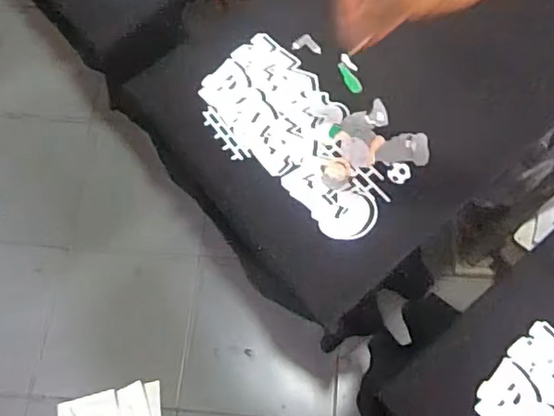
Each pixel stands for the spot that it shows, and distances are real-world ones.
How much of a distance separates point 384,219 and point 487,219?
0.126m

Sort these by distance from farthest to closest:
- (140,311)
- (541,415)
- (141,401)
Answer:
1. (140,311)
2. (541,415)
3. (141,401)

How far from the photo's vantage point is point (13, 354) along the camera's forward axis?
1622 millimetres

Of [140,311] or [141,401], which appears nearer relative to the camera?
[141,401]

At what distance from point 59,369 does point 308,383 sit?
691 mm

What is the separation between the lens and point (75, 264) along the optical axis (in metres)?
1.713

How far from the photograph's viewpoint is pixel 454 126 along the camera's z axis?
2.285 feet

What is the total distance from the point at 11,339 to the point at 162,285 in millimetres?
448

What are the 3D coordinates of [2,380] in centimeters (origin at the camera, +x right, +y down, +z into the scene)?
(-73.8, 46.0, 157.4)

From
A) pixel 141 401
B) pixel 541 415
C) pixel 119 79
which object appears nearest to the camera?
pixel 141 401

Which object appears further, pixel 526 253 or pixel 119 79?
pixel 119 79

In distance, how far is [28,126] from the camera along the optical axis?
1855 millimetres

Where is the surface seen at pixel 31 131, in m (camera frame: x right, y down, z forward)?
(-0.798, -0.253, 1.848)

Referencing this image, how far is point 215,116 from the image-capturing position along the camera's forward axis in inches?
28.46

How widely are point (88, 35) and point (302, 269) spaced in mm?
478

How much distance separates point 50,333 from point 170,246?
0.419 m

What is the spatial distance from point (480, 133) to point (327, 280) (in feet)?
0.849

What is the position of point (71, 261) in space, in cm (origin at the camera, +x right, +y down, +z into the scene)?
(-61.3, 15.5, 171.8)

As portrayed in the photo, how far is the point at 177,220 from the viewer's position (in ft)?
5.176

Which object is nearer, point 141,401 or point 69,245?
point 141,401

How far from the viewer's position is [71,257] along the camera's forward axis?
1.721 metres

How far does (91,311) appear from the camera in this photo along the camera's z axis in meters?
1.655

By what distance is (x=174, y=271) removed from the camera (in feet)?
5.238
